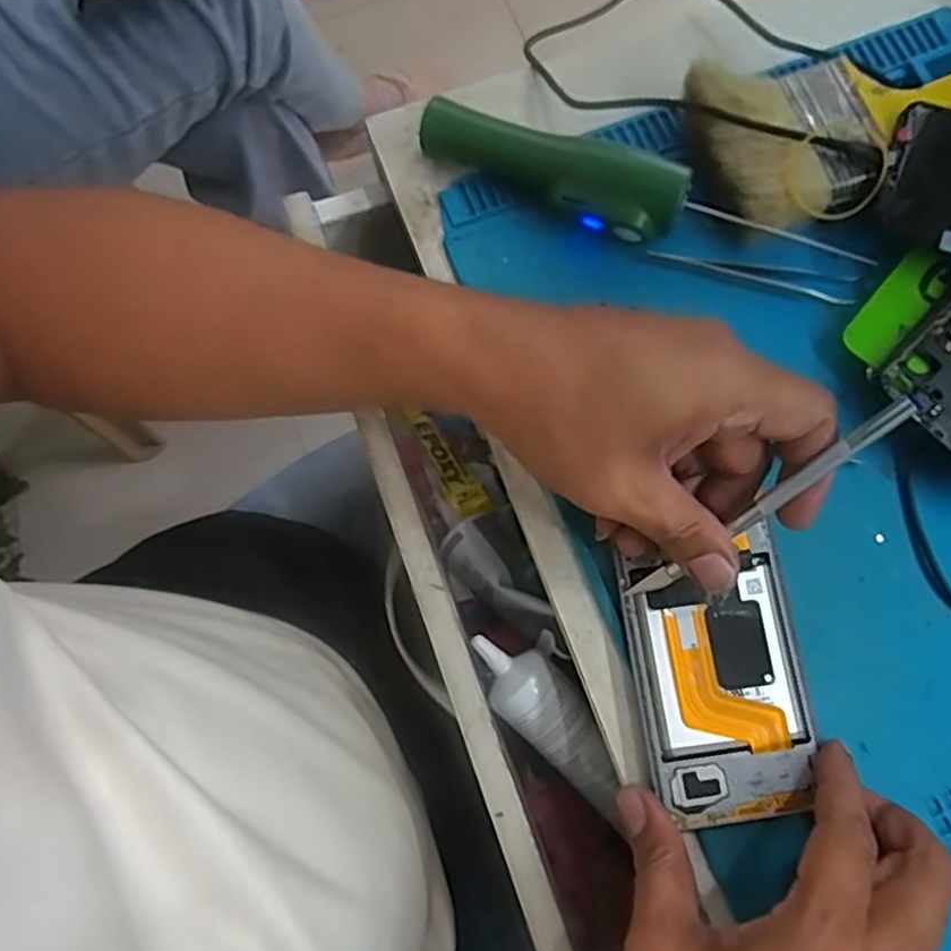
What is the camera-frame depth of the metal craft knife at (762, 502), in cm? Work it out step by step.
Edge pixels: (634, 596), (918, 397)
Physical size across the line of sight ≈ 13.9 cm
Size in the image = √((918 − 634)² + (596 − 397)²) = 347 px
Focal length ≈ 720 px
Distance from the camera = focal length × physical size ÷ size in the image = 720 × 13.9 ÷ 347 = 28.8 cm
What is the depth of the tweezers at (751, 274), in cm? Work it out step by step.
Edge pixels: (647, 249), (857, 301)
Physical size across the line of sight ≈ 10.8 cm
Size in the image = √((857 − 647)² + (301 − 249)²) = 216 px
Distance from the camera = focal length × physical size ÷ size in the image = 720 × 10.8 ÷ 216 = 36.0 cm
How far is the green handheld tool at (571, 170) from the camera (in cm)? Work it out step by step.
Edge pixels: (423, 110), (681, 213)
Physical size across the line of sight ≈ 13.7 cm
Size in the image = √((681 − 423)² + (213 − 110)²) = 278 px
Distance from the camera = focal length × physical size ÷ size in the image = 720 × 13.7 ÷ 278 = 35.5 cm
